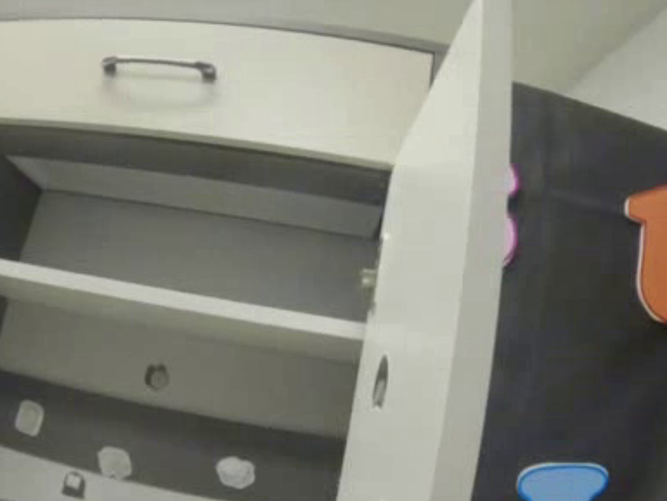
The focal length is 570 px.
In the depth comparison of the shoe cabinet at 187,89 and the spot at 574,226, the closer one is the shoe cabinet at 187,89.
As the crow flies, the shoe cabinet at 187,89 to the spot at 439,219 is 34 centimeters.
From the spot at 522,285 to the spot at 454,409 it is 63 centimeters.
